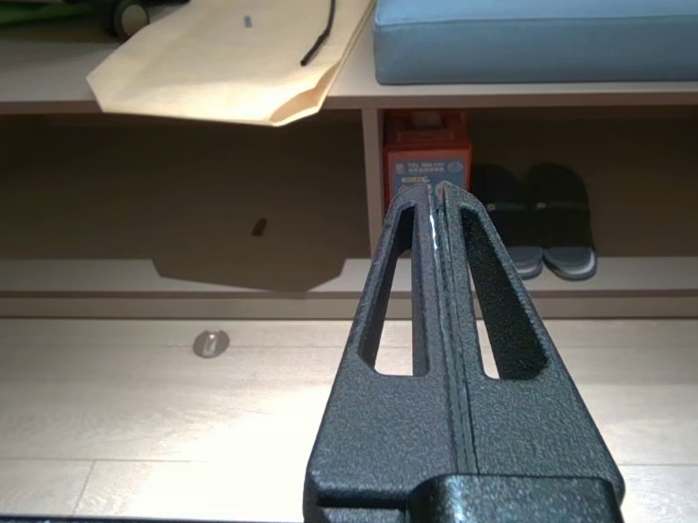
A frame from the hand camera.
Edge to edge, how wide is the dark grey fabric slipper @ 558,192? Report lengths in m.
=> 0.094 meters.
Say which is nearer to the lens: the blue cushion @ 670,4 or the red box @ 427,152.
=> The blue cushion.
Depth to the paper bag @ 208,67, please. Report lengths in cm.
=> 74.2 centimeters.
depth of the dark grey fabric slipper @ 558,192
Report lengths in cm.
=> 105.6 centimeters.
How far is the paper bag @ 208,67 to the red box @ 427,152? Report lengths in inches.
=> 13.4 inches.
